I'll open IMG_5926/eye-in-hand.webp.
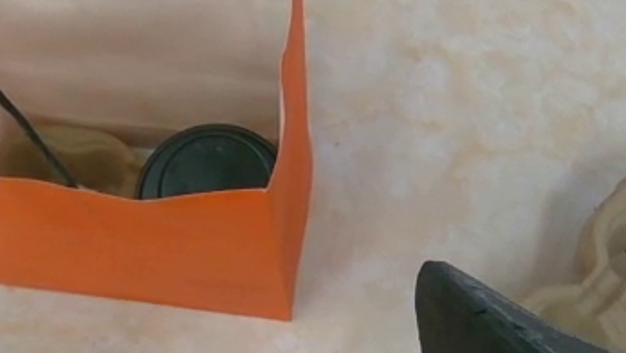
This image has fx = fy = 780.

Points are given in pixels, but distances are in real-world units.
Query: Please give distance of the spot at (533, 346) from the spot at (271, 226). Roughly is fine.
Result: The 3D distance between the spot at (533, 346) and the spot at (271, 226) comes to 201 mm.
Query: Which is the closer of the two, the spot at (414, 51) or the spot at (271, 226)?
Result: Between the spot at (414, 51) and the spot at (271, 226), the lens is nearest to the spot at (271, 226).
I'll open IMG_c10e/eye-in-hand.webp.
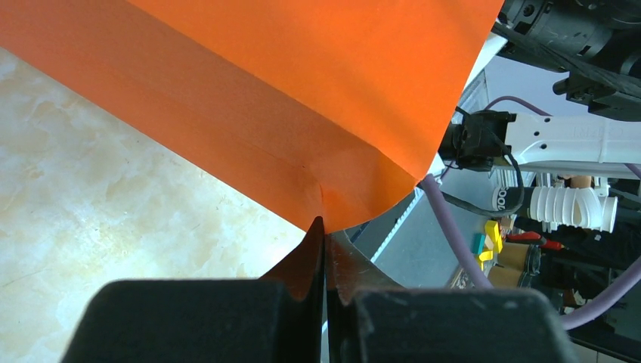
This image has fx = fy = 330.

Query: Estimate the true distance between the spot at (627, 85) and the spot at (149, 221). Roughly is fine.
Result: As the crow flies, the spot at (627, 85) to the spot at (149, 221) is 356 mm.
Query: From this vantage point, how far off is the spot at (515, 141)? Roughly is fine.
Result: The range from the camera to the spot at (515, 141) is 449 mm.
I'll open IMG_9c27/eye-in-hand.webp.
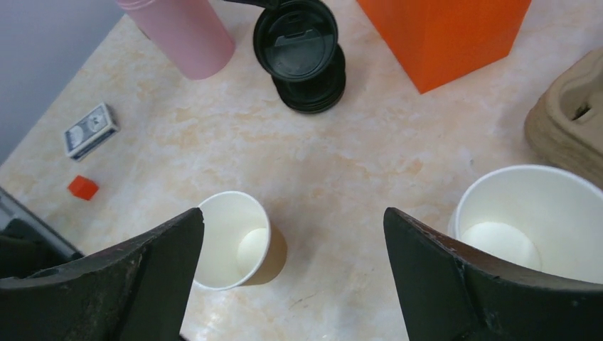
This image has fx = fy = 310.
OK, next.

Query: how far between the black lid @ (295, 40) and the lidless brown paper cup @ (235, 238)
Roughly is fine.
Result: The actual distance between the black lid @ (295, 40) and the lidless brown paper cup @ (235, 238) is close to 229 mm.
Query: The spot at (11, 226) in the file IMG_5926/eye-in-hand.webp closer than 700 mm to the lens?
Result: yes
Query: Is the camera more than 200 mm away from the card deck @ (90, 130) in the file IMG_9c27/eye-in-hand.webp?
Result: yes
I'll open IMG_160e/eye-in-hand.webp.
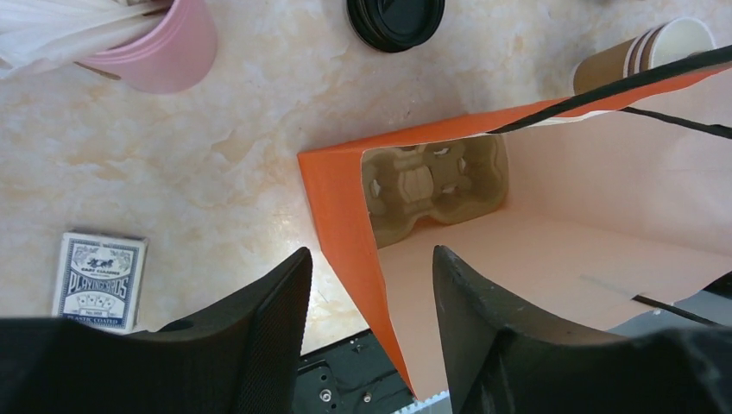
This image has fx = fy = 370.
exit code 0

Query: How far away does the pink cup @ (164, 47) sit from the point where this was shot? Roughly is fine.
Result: The pink cup @ (164, 47) is at a depth of 233 mm.
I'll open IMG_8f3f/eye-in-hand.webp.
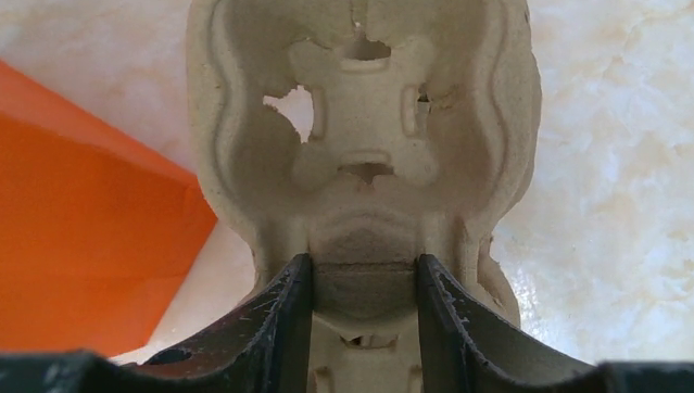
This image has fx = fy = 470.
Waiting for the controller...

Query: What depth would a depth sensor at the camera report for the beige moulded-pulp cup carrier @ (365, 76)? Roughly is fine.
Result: The scene depth at the beige moulded-pulp cup carrier @ (365, 76) is 185 mm.
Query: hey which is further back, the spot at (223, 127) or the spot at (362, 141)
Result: Between the spot at (223, 127) and the spot at (362, 141), the one lying at greater depth is the spot at (362, 141).
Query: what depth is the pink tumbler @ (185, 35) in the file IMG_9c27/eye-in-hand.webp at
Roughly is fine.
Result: The pink tumbler @ (185, 35) in the file IMG_9c27/eye-in-hand.webp has a depth from the camera of 429 mm.
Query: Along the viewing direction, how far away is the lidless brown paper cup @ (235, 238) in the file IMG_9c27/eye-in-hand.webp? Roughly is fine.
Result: The lidless brown paper cup @ (235, 238) in the file IMG_9c27/eye-in-hand.webp has a depth from the camera of 346 mm.
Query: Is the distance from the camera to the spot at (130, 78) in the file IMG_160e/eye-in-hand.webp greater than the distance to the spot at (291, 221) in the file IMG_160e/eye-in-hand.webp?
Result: no
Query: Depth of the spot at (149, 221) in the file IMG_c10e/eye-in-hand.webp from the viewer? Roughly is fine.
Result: Along the camera's viewing axis, the spot at (149, 221) in the file IMG_c10e/eye-in-hand.webp is 277 mm out.
